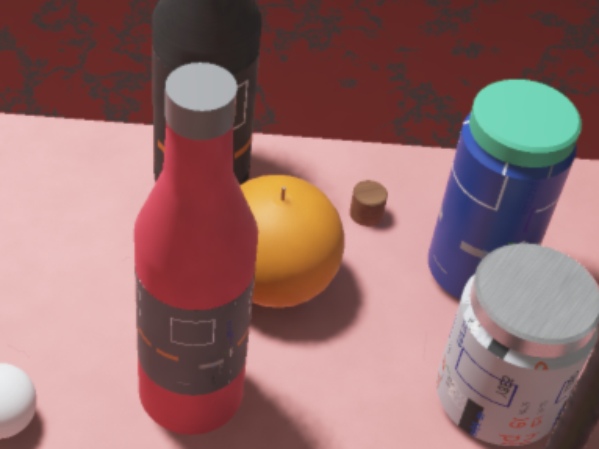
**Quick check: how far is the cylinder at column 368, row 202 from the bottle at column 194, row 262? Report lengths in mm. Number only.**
226

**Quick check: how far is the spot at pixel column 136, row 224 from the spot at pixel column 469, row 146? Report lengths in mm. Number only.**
198

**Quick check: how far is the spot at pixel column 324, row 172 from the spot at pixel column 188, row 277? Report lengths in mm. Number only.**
262

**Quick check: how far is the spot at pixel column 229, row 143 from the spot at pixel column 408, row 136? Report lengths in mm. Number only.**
1343

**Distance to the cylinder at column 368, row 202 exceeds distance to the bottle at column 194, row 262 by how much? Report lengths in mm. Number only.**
205

